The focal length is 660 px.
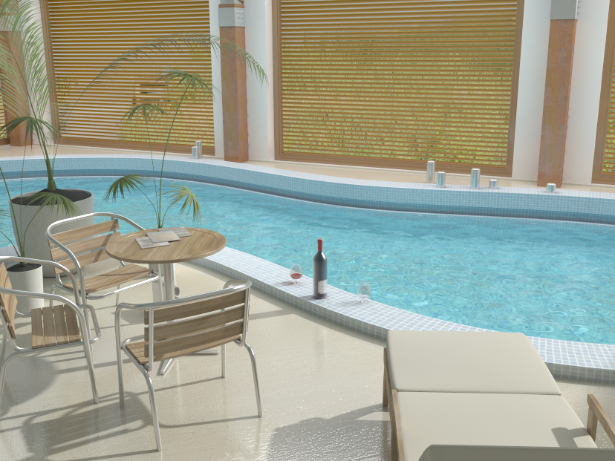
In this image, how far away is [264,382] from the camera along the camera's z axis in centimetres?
375

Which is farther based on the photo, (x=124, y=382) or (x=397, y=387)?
(x=124, y=382)

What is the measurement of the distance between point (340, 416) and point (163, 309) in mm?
1085

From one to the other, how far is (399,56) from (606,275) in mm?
5224

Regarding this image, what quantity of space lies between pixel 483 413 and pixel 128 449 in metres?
1.66

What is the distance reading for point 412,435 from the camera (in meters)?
2.47

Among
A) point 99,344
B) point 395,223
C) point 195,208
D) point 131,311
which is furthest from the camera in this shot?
point 395,223

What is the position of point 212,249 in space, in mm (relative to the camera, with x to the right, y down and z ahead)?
(-542, 110, 3778)

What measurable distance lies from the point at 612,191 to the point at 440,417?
711 cm

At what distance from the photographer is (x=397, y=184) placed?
8.78m

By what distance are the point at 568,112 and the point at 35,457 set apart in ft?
26.2

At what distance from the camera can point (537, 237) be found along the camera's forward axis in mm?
7485

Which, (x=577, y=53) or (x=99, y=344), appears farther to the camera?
(x=577, y=53)

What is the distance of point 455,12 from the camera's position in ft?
31.7

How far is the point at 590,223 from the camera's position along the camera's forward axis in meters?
8.06

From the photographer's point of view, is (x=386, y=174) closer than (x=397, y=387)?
No

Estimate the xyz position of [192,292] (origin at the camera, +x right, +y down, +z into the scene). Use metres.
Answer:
(-0.90, 0.48, 5.15)

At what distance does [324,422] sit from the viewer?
335 centimetres

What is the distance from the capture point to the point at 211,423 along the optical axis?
3.35m

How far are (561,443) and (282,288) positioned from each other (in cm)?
284

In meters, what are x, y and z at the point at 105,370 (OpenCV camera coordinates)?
(-1.20, 0.82, 3.92)

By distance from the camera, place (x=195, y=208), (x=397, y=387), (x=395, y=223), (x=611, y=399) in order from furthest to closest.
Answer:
(x=395, y=223) > (x=195, y=208) > (x=611, y=399) > (x=397, y=387)

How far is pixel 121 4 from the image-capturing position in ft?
39.6
